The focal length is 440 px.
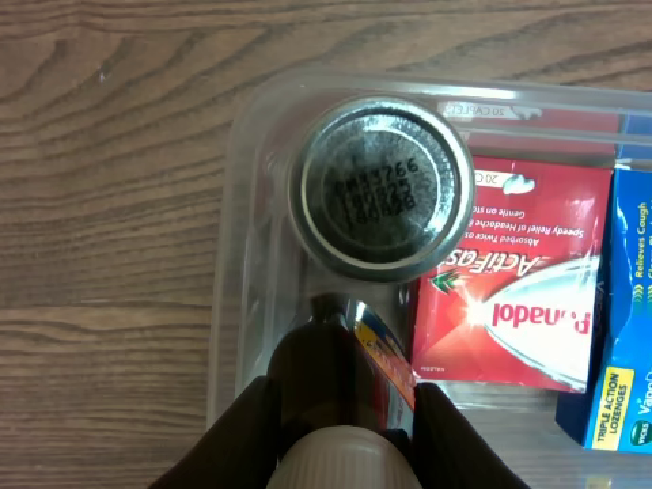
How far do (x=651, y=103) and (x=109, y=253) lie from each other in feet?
0.84

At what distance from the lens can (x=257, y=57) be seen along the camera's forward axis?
0.20m

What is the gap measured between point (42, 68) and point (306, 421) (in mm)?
207

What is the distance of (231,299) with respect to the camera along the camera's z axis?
20.7 centimetres

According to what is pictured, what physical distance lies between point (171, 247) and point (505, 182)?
0.15m

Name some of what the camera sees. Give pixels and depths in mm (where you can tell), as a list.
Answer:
- red packet (520, 319): 166 mm
- clear container (234, 272)
- orange tube (381, 184)

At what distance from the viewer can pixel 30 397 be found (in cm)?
21.7

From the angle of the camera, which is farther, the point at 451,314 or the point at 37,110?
the point at 37,110

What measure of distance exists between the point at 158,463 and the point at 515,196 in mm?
205

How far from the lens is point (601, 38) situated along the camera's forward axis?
189 mm

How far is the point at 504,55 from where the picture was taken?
0.628 ft

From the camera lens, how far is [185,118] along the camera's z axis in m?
0.20

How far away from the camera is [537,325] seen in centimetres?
16.6

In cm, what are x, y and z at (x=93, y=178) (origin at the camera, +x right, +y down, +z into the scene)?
(-10.7, -3.0, 20.6)

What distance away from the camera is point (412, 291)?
0.561 feet

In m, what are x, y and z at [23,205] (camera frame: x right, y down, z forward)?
(-0.140, -0.018, 0.209)

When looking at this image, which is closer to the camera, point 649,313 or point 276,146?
point 649,313
